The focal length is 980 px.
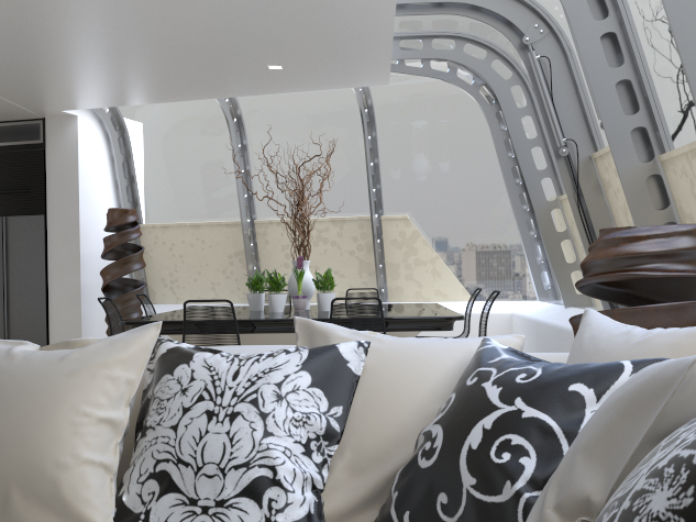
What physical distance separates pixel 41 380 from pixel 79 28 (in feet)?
17.5

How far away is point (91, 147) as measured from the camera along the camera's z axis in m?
11.1

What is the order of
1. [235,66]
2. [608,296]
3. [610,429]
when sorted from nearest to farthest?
[610,429], [608,296], [235,66]

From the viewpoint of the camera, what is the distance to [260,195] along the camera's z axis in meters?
11.5

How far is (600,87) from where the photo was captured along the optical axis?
589 cm

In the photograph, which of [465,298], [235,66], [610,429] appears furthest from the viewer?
[465,298]

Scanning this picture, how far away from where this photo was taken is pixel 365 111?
10.8 m

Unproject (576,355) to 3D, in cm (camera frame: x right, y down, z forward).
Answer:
(55, 23, 236)

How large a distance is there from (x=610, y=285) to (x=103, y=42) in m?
4.95

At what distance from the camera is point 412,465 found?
2.10m

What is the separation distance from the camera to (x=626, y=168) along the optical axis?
588cm

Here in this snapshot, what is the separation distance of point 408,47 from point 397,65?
20cm

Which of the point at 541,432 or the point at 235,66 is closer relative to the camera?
the point at 541,432

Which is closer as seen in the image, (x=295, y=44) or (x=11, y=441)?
(x=11, y=441)

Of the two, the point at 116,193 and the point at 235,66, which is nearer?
the point at 235,66

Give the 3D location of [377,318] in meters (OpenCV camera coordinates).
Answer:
(0.21, 0.40, 6.89)

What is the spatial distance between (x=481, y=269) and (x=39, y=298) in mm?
5024

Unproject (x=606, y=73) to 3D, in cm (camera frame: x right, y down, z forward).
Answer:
(153, -112, 589)

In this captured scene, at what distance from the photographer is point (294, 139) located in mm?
11193

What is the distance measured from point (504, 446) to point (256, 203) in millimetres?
9767

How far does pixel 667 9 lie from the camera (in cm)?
436

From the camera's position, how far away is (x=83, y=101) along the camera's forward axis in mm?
10009

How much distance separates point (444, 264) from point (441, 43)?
8.96 feet
